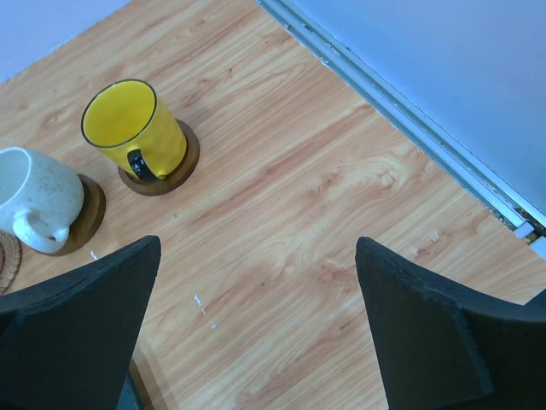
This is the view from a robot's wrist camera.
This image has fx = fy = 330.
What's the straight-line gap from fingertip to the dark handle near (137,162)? 22.5 centimeters from the fingertips.
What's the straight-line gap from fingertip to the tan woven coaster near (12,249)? 42.0 centimeters from the fingertips.
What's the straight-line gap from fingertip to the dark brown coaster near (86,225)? 32.9 centimeters from the fingertips.
